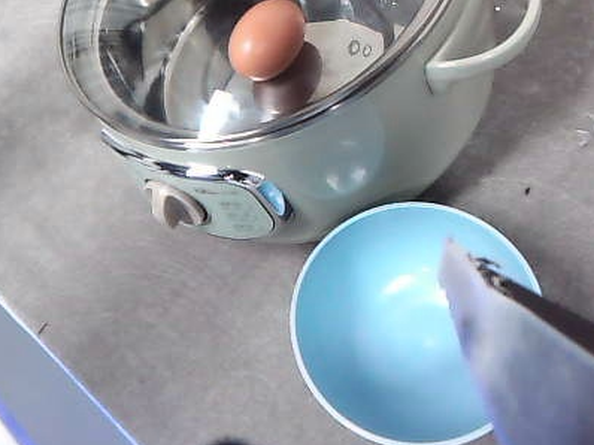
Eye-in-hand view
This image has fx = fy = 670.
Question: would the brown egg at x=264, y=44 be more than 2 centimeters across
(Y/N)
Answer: Y

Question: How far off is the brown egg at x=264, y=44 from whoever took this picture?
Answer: Approximately 41.7 centimeters

